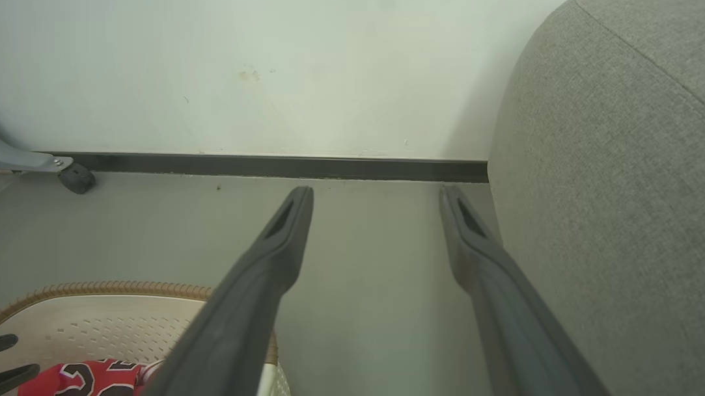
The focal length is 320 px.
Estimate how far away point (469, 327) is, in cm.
38.9
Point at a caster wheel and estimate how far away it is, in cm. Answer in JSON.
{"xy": [75, 178], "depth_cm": 59.0}
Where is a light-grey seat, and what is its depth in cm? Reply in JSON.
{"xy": [655, 156], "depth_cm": 14.6}
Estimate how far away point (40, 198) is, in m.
0.610
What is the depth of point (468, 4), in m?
0.372
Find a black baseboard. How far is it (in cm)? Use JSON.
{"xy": [284, 167], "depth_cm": 58.5}
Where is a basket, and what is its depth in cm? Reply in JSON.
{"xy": [101, 318], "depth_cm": 31.3}
